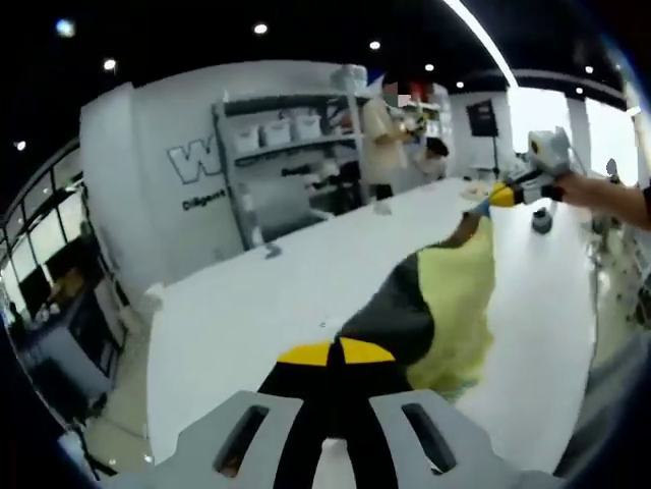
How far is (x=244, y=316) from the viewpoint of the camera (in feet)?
1.737

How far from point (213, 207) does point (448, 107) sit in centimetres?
492.5

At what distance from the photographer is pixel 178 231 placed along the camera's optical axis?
202.9 cm

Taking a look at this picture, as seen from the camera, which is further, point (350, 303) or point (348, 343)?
point (350, 303)

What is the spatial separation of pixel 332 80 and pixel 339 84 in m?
0.218

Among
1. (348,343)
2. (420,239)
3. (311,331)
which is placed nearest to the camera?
(348,343)

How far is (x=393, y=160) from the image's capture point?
1527 millimetres

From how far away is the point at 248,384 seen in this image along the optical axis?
1.095 ft

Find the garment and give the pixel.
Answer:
[437,306]

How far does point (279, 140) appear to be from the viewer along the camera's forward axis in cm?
195.9

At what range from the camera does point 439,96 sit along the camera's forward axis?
3.406 metres

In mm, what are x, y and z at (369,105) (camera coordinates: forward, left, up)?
(1396, -303, 1064)

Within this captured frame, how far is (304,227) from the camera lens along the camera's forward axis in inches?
73.56

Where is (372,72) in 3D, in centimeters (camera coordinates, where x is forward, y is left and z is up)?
(285.3, -74.3, 299.3)

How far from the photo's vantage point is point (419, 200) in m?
1.229

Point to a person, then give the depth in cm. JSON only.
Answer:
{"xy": [385, 126], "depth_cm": 143.1}

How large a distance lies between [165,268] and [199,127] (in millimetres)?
1631

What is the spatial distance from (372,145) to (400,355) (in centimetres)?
166.7

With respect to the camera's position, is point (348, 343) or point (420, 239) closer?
point (348, 343)
